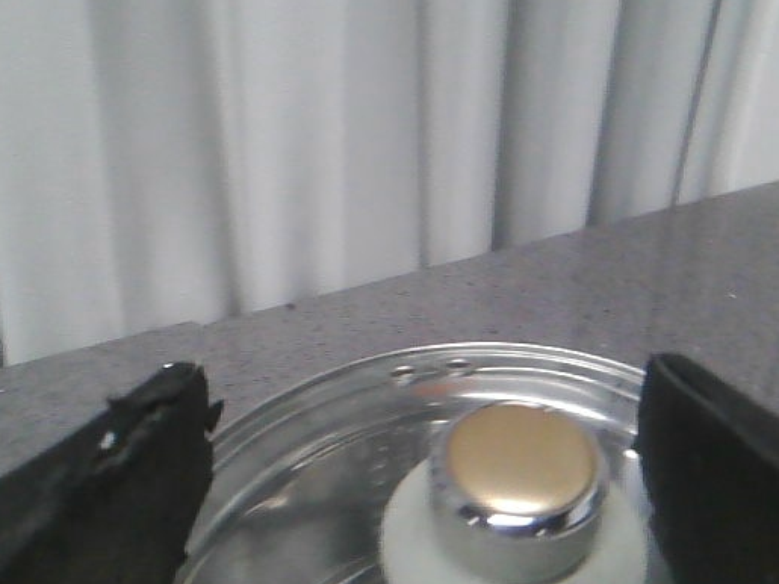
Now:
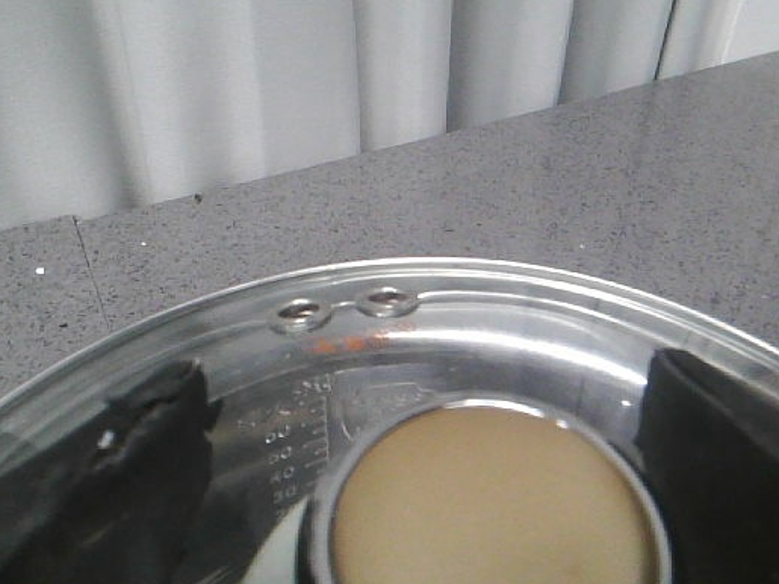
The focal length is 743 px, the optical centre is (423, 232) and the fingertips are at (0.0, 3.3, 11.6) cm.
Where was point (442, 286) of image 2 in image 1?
[490, 363]
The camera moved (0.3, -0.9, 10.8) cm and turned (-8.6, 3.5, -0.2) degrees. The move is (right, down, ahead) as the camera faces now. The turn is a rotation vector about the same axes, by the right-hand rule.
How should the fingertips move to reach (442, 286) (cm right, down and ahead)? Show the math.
In image 1: (490, 363)
Lens distortion: small, but the point shifts too little to triangulate reliably
Depth by eye ≈ 21.2 cm
Right of the camera = (x − centre x) × depth ÷ focal length = (442 − 423) × 21.2 ÷ 743 = 0.5 cm
Down from the camera = (y − centre y) × depth ÷ focal length = (286 − 232) × 21.2 ÷ 743 = 1.5 cm
Offset = (right, down, depth) − fingertips = (0.5, 1.5, 21.2) − (0.0, 3.3, 11.6) = (0.5, -1.8, 9.6) cm
Would closing now pinch that exact spot? no
